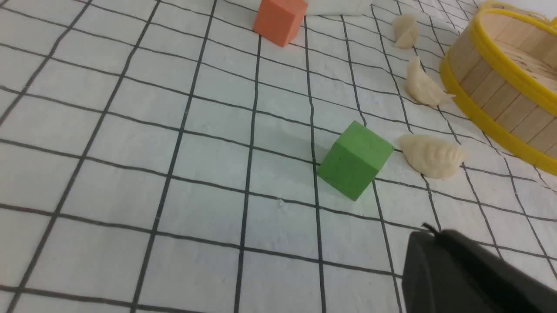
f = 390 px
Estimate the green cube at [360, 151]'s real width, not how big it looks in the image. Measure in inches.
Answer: That'd be about 1.4 in.
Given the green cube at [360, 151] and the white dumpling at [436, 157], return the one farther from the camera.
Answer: My answer is the white dumpling.
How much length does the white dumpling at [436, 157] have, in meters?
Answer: Roughly 0.048 m at its longest.
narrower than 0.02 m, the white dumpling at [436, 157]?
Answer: nope
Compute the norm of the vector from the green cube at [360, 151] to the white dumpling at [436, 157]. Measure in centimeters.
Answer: About 9.3 cm, straight-line.
